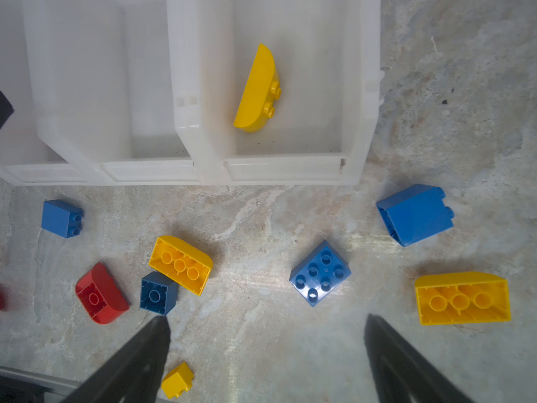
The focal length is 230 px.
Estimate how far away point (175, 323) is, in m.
0.269
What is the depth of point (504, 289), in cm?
18.0
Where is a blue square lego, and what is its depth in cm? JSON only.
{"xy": [320, 272], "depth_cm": 21.1}
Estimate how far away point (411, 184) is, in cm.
20.6
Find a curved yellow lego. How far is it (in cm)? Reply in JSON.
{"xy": [258, 91], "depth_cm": 18.8}
